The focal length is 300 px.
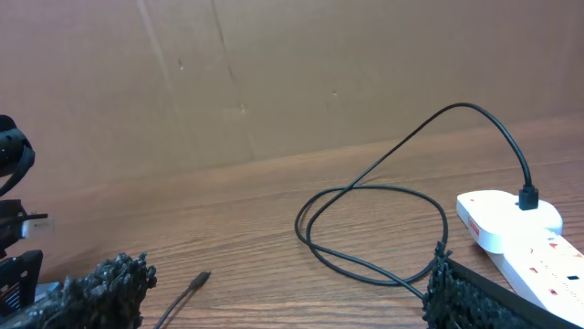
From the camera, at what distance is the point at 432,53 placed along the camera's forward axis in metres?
0.538

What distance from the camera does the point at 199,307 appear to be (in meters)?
0.326

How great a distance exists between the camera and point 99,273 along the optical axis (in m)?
0.075

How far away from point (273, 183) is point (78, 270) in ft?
1.081

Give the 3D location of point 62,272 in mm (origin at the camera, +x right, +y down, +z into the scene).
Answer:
(-337, 163, 435)

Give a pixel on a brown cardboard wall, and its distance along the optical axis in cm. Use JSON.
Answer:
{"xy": [273, 74], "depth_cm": 58.5}

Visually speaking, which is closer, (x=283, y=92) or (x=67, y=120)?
(x=283, y=92)

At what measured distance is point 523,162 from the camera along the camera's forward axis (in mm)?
265

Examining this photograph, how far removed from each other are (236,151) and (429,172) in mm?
392

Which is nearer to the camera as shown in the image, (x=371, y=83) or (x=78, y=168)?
(x=371, y=83)

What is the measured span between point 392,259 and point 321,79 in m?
0.371

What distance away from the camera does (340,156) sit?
0.591 meters

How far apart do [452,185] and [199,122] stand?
0.497 meters

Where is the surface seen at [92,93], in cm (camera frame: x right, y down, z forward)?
(-42.9, -15.2, 64.1)

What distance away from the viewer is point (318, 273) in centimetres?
33.4

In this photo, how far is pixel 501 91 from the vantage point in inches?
21.81

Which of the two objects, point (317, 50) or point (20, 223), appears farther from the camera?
point (317, 50)

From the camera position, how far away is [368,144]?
24.15 inches

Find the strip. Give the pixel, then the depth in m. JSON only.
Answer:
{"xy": [546, 272], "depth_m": 0.247}
